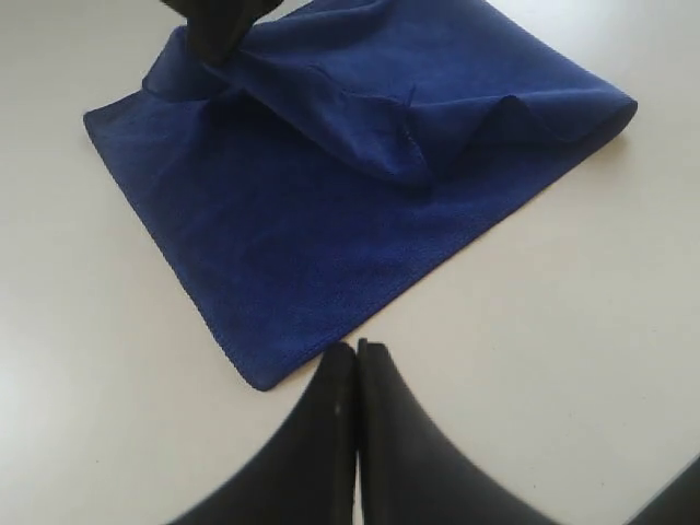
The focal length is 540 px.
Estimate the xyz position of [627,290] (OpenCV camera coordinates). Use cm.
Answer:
(17.7, 3.3, 34.5)

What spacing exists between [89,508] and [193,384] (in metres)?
0.083

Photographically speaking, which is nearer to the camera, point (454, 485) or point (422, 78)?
point (454, 485)

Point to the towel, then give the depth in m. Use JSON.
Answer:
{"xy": [329, 252], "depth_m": 0.370}

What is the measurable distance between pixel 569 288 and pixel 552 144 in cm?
11.9

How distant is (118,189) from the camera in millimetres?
424

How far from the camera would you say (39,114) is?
47.6 cm

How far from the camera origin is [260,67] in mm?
389

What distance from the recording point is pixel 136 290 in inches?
14.76

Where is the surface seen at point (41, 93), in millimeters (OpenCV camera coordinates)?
(-277, -130, 491)

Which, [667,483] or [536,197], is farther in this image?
[536,197]

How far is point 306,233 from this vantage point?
0.381 meters

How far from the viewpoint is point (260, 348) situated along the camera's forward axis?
339mm

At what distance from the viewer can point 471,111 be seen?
40.4 centimetres

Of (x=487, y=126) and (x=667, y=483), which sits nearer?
(x=667, y=483)

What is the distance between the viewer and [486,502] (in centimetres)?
6.3

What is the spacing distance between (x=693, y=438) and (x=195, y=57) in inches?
15.18

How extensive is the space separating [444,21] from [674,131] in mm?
208
